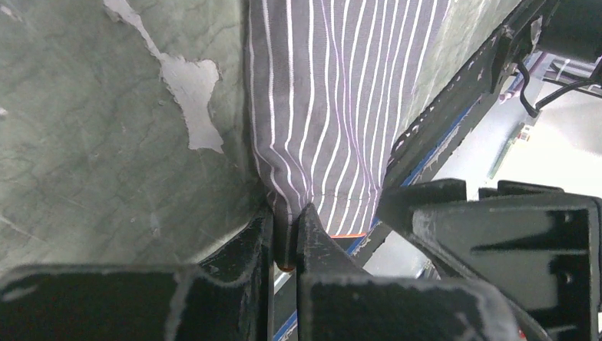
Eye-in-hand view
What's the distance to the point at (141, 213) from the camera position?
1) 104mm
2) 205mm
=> 1
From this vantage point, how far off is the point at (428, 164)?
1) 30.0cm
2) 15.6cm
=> 1
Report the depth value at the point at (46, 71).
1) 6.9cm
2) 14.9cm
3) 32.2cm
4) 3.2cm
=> 1
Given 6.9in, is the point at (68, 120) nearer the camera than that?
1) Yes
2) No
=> 1
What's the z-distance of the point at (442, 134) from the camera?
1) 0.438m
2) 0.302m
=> 2
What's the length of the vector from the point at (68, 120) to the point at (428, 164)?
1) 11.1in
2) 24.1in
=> 1
